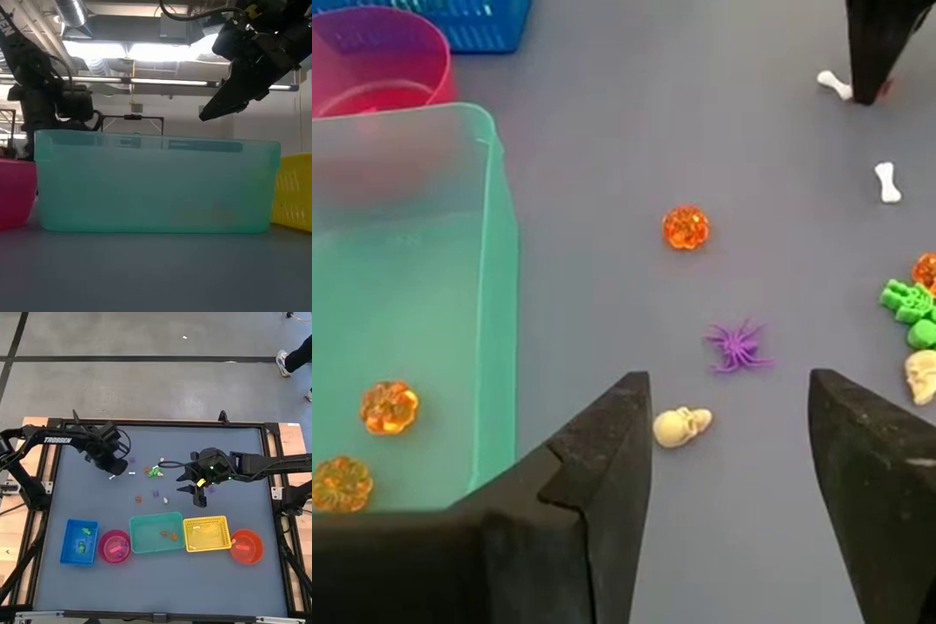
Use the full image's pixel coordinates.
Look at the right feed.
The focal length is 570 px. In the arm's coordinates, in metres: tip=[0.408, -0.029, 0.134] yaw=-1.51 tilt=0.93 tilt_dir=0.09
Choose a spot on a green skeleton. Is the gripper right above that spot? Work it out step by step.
Green skeleton: pixel (933, 324)
Spot straight below the gripper: (711, 542)
Gap right in the picture ≈ 0.102 m
Gap up in the picture ≈ 0.088 m
Picture right, in the arm's axes = (cos(yaw), sin(yaw)) = (cos(-1.51), sin(-1.51)) = (0.061, -0.998)
Picture up, in the arm's axes = (-sin(yaw), cos(yaw)) = (0.998, 0.061)
Move = gap right × picture right + gap up × picture up = 0.102 × (0.061, -0.998) + 0.088 × (0.998, 0.061) = (0.094, -0.096) m
Target = tip + move = (0.408, -0.029) + (0.094, -0.096) = (0.502, -0.125) m
Length of the move = √(0.094² + (-0.096)²) = 0.134 m
Lined up (within 0.02 m)? 0.134 ≥ 0.02, so no
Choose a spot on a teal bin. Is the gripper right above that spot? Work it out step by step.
Teal bin: pixel (496, 206)
Spot straight below the gripper: (711, 542)
Gap right in the picture ≈ -0.093 m
Gap up in the picture ≈ 0.130 m
Picture right, in the arm's axes = (cos(yaw), sin(yaw)) = (cos(-1.51), sin(-1.51)) = (0.061, -0.998)
Picture up, in the arm's axes = (-sin(yaw), cos(yaw)) = (0.998, 0.061)
Move = gap right × picture right + gap up × picture up = -0.093 × (0.061, -0.998) + 0.130 × (0.998, 0.061) = (0.124, 0.101) m
Target = tip + move = (0.408, -0.029) + (0.124, 0.101) = (0.532, 0.072) m
Length of the move = √(0.124² + 0.101²) = 0.160 m
Lined up (within 0.02 m)? 0.160 ≥ 0.02, so no
